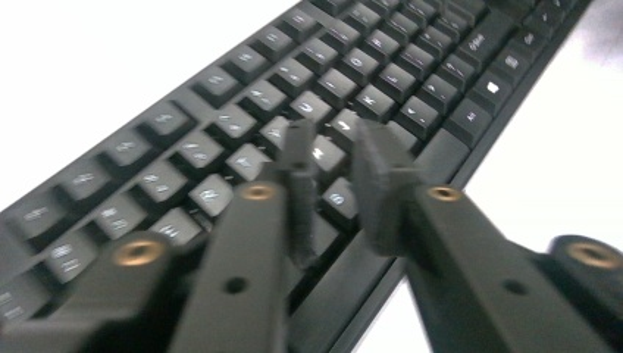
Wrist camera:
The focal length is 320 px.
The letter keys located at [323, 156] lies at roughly 13.2 centimetres from the camera.
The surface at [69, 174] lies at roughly 12.1 centimetres from the camera.
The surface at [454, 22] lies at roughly 17.4 centimetres from the camera.
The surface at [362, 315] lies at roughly 11.3 centimetres from the camera.
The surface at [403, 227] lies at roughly 8.4 centimetres from the camera.
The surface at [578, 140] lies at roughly 17.0 centimetres from the camera.
